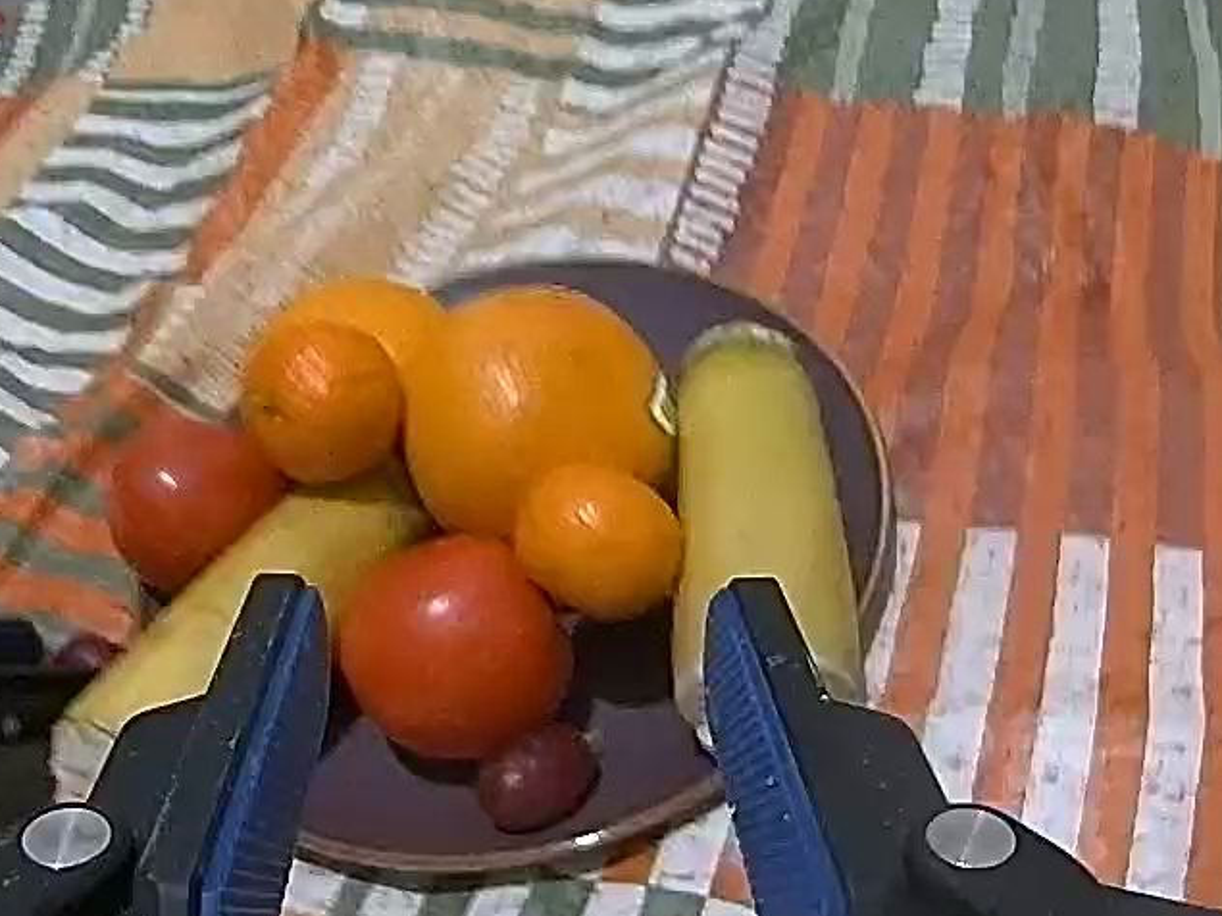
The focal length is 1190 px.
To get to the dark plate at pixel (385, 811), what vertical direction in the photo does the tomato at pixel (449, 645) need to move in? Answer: Down
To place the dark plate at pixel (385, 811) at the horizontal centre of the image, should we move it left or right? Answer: Right
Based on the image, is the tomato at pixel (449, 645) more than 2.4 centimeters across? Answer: Yes
